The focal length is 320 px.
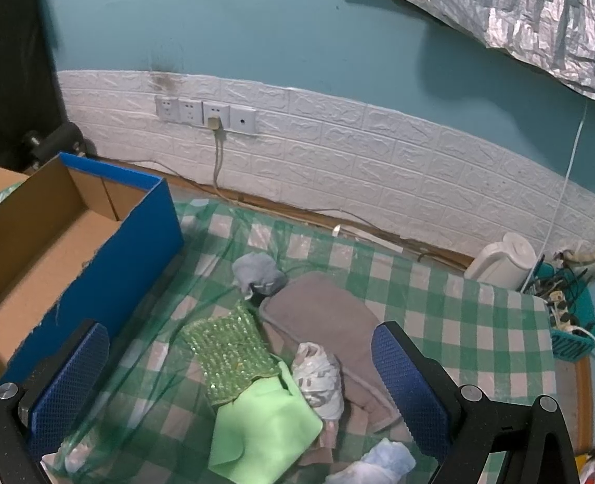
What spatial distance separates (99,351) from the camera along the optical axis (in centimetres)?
8.7

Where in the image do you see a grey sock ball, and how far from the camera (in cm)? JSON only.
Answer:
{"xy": [256, 272], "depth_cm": 35.8}

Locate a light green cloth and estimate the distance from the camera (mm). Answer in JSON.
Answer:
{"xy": [264, 428], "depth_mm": 248}

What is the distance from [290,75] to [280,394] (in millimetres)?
711

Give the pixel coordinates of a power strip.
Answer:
(566, 313)

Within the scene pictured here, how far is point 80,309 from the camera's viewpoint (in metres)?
0.243

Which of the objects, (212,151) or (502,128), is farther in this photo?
(212,151)

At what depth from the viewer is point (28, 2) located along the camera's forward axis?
0.553 metres

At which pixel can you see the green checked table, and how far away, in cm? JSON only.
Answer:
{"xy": [462, 313], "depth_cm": 41.0}

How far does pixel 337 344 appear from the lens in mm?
325

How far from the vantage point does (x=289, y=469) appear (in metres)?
0.259

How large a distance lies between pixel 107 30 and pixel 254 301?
3.068ft

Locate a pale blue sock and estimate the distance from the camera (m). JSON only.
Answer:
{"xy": [368, 472], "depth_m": 0.234}

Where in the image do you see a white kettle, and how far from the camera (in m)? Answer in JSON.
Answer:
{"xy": [501, 261], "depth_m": 0.697}

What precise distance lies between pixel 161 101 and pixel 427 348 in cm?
94.0

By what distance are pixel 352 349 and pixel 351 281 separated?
122 mm

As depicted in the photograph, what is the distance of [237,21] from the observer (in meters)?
0.643

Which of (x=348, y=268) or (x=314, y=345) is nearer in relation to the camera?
(x=314, y=345)

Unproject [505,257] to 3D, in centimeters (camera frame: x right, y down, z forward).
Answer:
(53.0, 4.0, 68.5)

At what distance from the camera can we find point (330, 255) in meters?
0.438

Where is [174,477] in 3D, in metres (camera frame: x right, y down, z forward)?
(-0.103, 0.223, 0.226)

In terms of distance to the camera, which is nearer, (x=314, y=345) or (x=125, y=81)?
(x=314, y=345)

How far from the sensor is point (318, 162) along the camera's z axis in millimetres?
881
